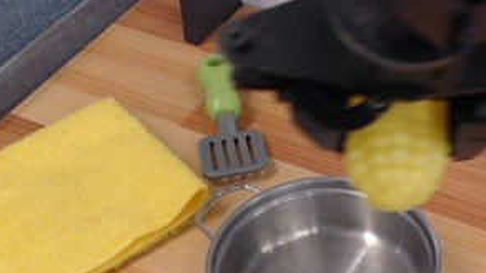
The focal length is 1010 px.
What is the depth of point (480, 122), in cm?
28.8
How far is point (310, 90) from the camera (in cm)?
28.7
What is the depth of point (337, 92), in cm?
29.1
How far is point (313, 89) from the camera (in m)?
0.287
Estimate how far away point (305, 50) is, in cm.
27.4
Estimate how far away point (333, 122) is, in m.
0.296
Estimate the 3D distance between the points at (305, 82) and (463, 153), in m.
0.065
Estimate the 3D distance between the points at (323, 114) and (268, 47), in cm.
2.6
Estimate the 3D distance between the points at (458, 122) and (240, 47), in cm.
7.6
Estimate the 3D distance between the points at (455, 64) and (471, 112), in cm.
4.2
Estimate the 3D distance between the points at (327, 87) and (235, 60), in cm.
3.0
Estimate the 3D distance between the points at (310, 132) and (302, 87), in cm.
2.4
